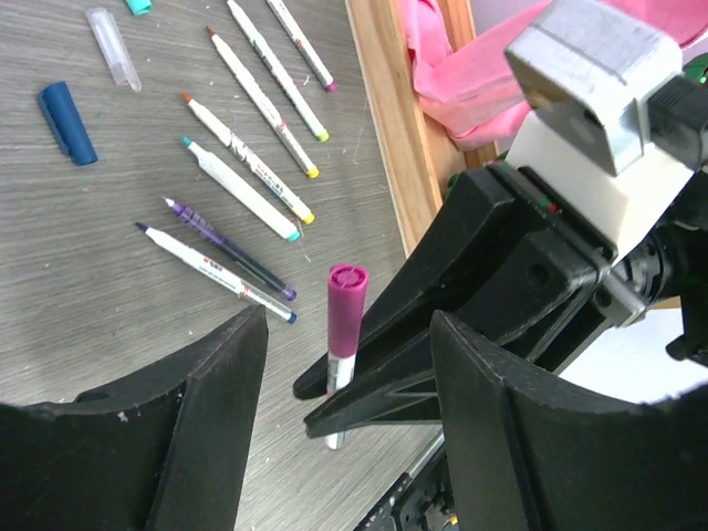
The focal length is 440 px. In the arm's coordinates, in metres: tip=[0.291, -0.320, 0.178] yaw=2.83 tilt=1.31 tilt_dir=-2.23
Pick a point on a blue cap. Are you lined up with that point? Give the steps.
Blue cap: at (55, 100)
Going straight down, the gripper lands at: (128, 339)
Error right in the picture ≈ -0.060 m
Error up in the picture ≈ 0.116 m
Picture right, in the arm's axes = (cos(yaw), sin(yaw)) = (cos(2.83), sin(2.83)) = (-0.952, 0.307)
Picture up, in the arm's axes = (-sin(yaw), cos(yaw)) = (-0.307, -0.952)
Move = error right × picture right + error up × picture up = -0.060 × (-0.952, 0.307) + 0.116 × (-0.307, -0.952) = (0.022, -0.129) m
New position = tip + move = (0.291, -0.320) + (0.022, -0.129) = (0.313, -0.449) m
Length of the move = √(0.022² + (-0.129)²) = 0.131 m
Lined up (within 0.02 m)? 0.131 ≥ 0.02, so no
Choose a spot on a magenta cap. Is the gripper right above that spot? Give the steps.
Magenta cap: at (347, 281)
Going straight down, the gripper lands at: (128, 339)
Error right in the picture ≈ -0.020 m (measured parallel to the ground, though from here the point appears right of the landing spot)
Error up in the picture ≈ 0.007 m
Picture right, in the arm's axes = (cos(yaw), sin(yaw)) = (cos(2.83), sin(2.83)) = (-0.952, 0.307)
Picture up, in the arm's axes = (-sin(yaw), cos(yaw)) = (-0.307, -0.952)
Move = error right × picture right + error up × picture up = -0.020 × (-0.952, 0.307) + 0.007 × (-0.307, -0.952) = (0.017, -0.013) m
New position = tip + move = (0.291, -0.320) + (0.017, -0.013) = (0.308, -0.333) m
Length of the move = √(0.017² + (-0.013)²) = 0.021 m
Lined up (within 0.02 m)? 0.021 ≥ 0.02, so no
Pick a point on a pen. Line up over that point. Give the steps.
Pen: at (200, 262)
Going straight down, the gripper lands at: (128, 339)
Error right in the picture ≈ 0.034 m
Error up in the picture ≈ 0.051 m
Picture right, in the arm's axes = (cos(yaw), sin(yaw)) = (cos(2.83), sin(2.83)) = (-0.952, 0.307)
Picture up, in the arm's axes = (-sin(yaw), cos(yaw)) = (-0.307, -0.952)
Move = error right × picture right + error up × picture up = 0.034 × (-0.952, 0.307) + 0.051 × (-0.307, -0.952) = (-0.048, -0.038) m
New position = tip + move = (0.291, -0.320) + (-0.048, -0.038) = (0.243, -0.358) m
Length of the move = √((-0.048)² + (-0.038)²) = 0.061 m
Lined up before the move (within 0.02 m)? 0.061 ≥ 0.02, so no
